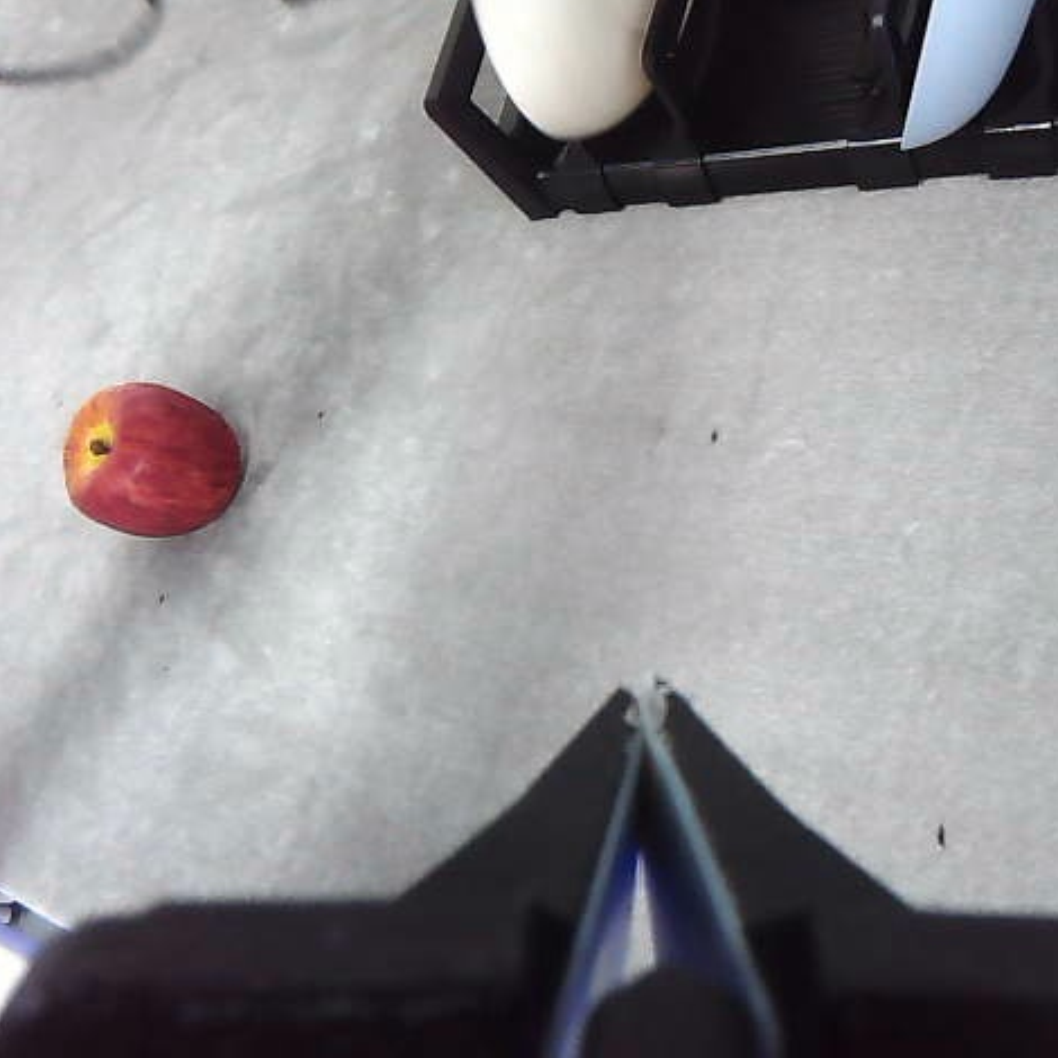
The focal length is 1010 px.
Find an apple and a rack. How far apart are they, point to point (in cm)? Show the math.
Apple: at (151, 460), depth: about 46.0 cm
Rack: at (593, 174), depth: about 43.3 cm
Offset across the image: about 23.4 cm
Depth offset = 46.0 - 43.3 = 2.7 cm
Straight-line distance = sqrt(offset across the image^2 + depth offset^2) = sqrt(23.4^2 + 2.7^2) = 23.6 cm
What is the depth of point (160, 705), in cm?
48.0
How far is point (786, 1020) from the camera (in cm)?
6.5
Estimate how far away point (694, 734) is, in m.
0.11
